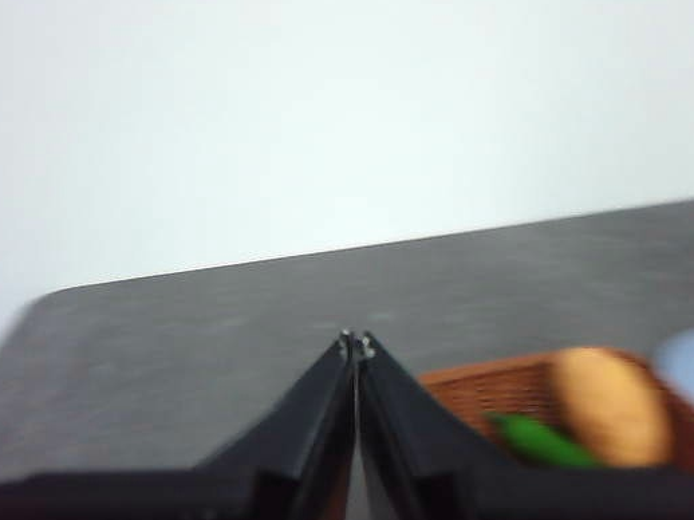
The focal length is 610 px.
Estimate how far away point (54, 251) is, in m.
0.766
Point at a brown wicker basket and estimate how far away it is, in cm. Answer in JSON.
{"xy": [480, 382], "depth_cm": 47.6}
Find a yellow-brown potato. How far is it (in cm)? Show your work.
Pixel: (607, 408)
Opposite edges: (562, 422), (659, 391)
Apparent size = √((659 − 562)² + (422 − 391)²) = 102 px
Actual size ≈ 7.3 cm
Depth = focal length × actual size / apparent size = 610 × 7.3 / 102 = 43.7 cm
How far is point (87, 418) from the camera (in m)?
0.551
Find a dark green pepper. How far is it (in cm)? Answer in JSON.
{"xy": [545, 442], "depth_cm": 42.3}
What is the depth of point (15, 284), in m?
0.771
